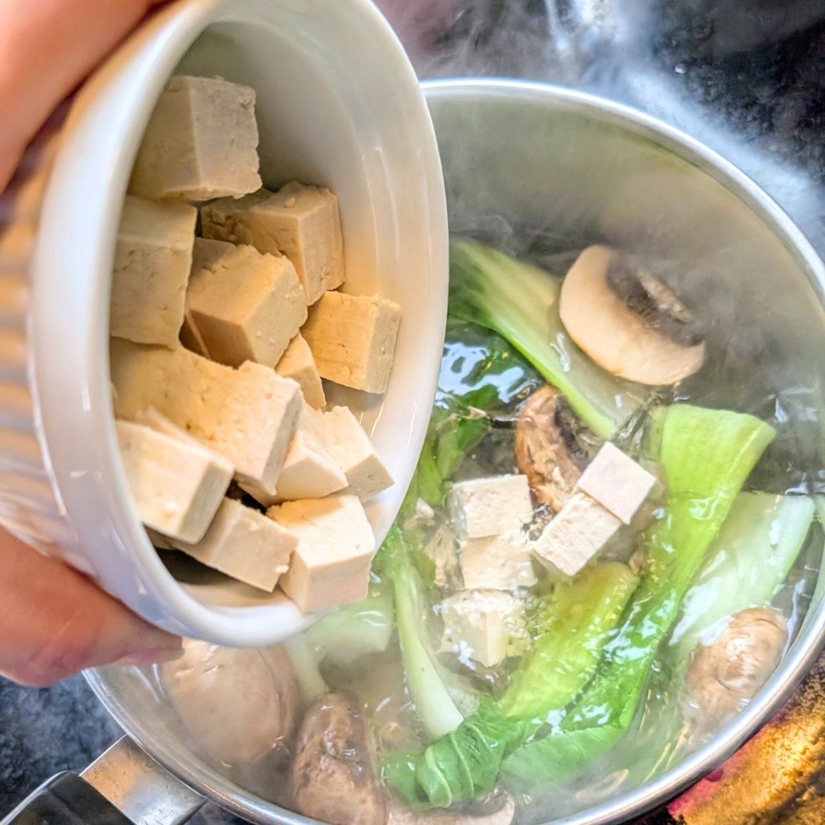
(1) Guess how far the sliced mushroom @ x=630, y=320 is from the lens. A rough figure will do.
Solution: I'd estimate 0.33 m.
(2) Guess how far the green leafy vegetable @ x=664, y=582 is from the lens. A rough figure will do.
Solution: I'd estimate 0.30 m.
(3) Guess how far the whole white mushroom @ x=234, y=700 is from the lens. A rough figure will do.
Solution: I'd estimate 0.27 m.
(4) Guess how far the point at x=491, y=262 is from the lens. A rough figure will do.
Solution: I'd estimate 0.33 m.
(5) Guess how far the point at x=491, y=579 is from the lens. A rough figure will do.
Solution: I'd estimate 0.30 m.
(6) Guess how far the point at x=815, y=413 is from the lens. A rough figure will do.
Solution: I'd estimate 0.29 m.
